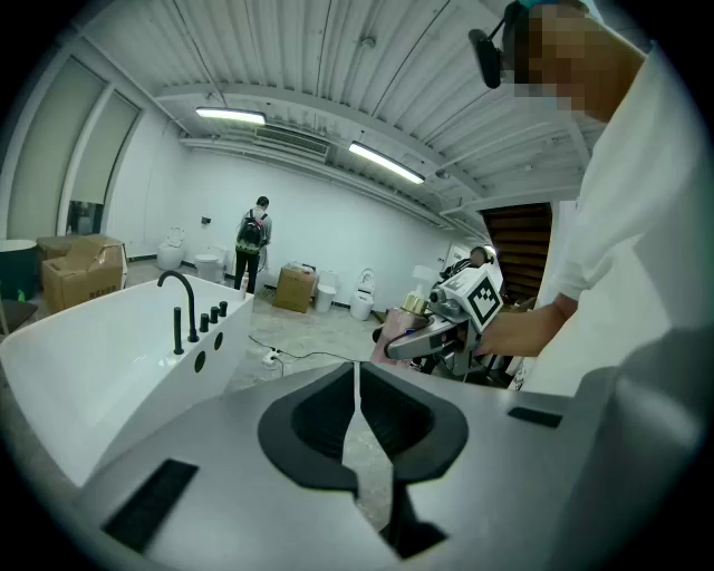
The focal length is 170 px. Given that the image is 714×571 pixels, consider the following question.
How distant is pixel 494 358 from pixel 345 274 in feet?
9.443

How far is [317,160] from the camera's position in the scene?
2.452m

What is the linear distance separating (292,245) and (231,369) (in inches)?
97.47

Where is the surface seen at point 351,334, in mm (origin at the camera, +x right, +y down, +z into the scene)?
(-70, 758, 2485)

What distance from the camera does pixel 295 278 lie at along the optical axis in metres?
2.464

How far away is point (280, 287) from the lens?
243.8 centimetres

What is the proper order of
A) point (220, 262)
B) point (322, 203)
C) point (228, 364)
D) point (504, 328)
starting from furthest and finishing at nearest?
1. point (322, 203)
2. point (220, 262)
3. point (228, 364)
4. point (504, 328)

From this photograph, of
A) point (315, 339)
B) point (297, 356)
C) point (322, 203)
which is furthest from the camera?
point (322, 203)

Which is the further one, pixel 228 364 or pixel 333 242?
pixel 333 242

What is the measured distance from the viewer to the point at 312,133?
6.131 ft

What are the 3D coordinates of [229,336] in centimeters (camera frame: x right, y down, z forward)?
(-79.8, 32.8, 88.6)

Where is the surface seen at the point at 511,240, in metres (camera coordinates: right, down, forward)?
(2.856, -0.809, 2.410)

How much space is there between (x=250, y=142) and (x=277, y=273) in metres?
2.490

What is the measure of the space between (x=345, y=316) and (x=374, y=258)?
1.365 metres

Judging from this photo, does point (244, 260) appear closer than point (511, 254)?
Yes

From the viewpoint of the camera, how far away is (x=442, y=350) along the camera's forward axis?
224 millimetres

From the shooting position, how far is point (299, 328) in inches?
83.40

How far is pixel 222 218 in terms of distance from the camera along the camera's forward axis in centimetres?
253.5

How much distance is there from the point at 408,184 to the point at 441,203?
823 millimetres

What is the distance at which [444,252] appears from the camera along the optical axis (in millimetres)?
4061

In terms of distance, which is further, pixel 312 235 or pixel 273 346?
pixel 312 235

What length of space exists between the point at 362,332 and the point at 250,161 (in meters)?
3.766

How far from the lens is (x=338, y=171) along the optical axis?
8.505ft
